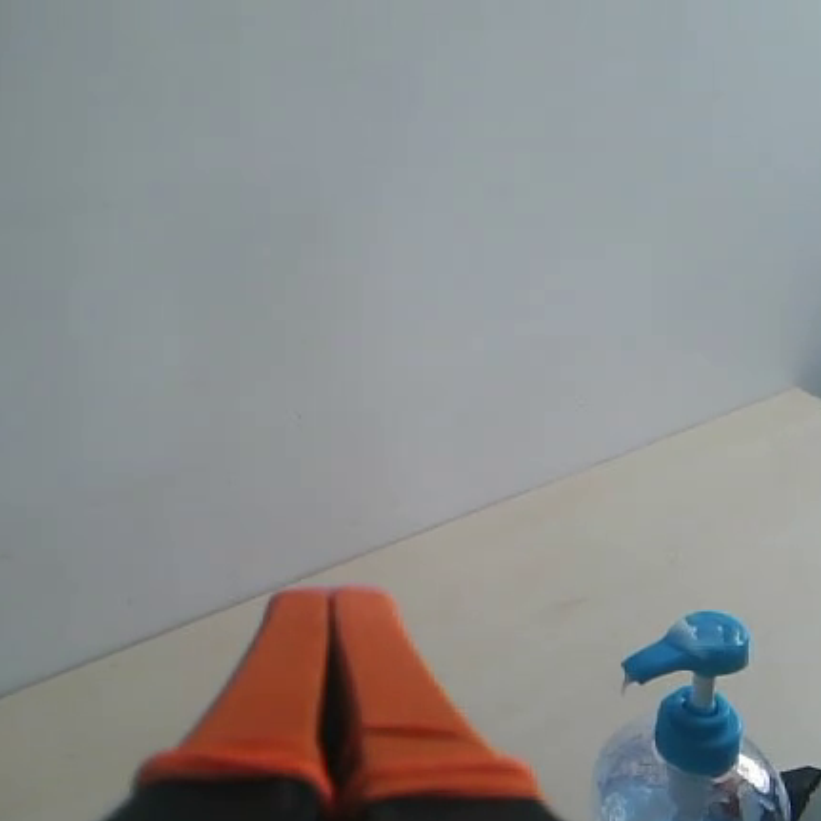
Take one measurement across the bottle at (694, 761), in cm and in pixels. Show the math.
True size: about 8.2 cm
Edges: (597, 761), (768, 761)
Size in the image = 768 - 597 = 171 px
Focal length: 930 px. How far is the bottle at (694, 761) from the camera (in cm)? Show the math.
Depth = focal length * true size / size in the image = 930 * 8.2 / 171 = 44.6 cm
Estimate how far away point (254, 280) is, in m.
0.662
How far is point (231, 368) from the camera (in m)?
0.685
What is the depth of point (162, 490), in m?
0.706
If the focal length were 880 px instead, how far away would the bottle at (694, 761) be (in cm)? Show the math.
Depth = focal length * true size / size in the image = 880 * 8.2 / 171 = 42.2 cm
